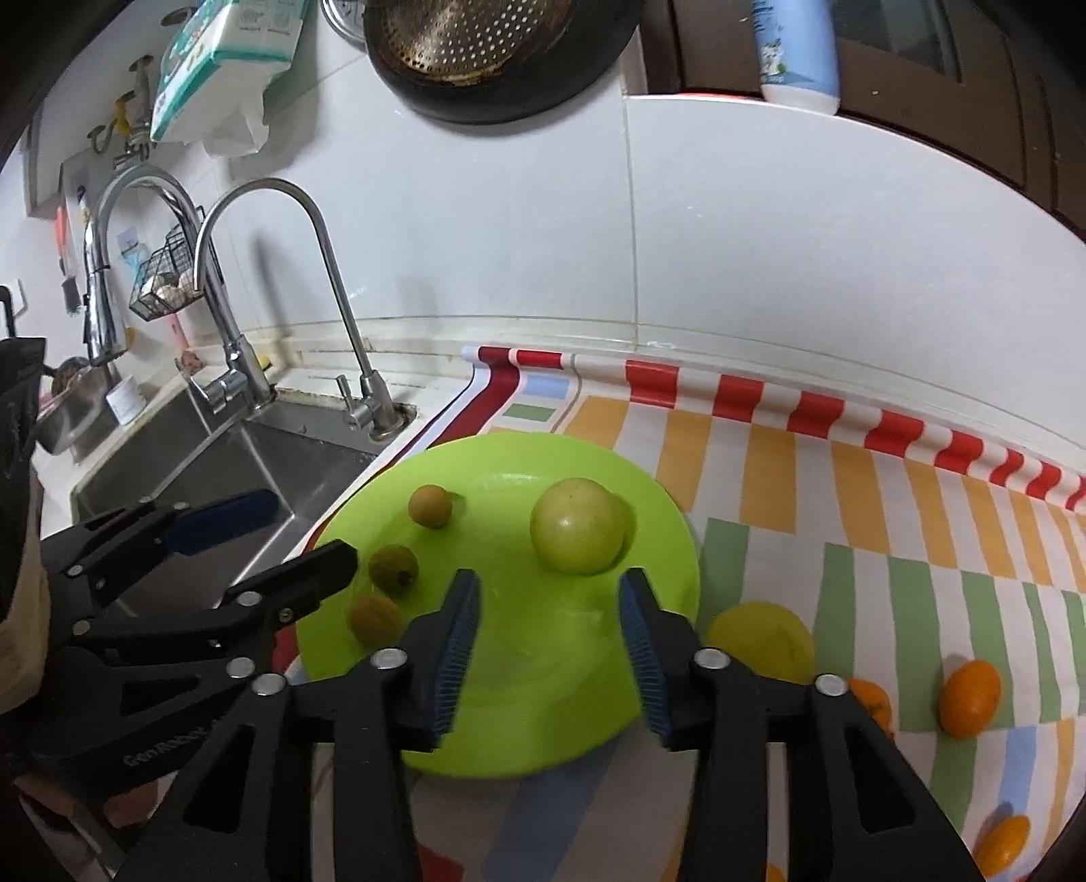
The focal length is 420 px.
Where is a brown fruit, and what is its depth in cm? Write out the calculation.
Location: (432, 503)
Opposite edges: (410, 499), (451, 513)
Span in the image = sqrt((451 - 410)**2 + (513 - 499)**2) = 43 px
Physical span ~ 2.7 cm
Distance from the camera = focal length * physical span / span in the image = 420 * 2.7 / 43 = 26.4 cm
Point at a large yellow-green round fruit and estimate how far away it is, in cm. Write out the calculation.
Location: (578, 522)
Opposite edges: (577, 477), (577, 574)
Span in the image = 574 - 477 = 97 px
Physical span ~ 4.8 cm
Distance from the camera = focal length * physical span / span in the image = 420 * 4.8 / 97 = 20.8 cm
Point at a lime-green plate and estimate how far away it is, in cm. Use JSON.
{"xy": [548, 684], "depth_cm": 17.1}
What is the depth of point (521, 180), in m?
0.271
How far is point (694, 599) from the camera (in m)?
0.182
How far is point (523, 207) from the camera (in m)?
0.288
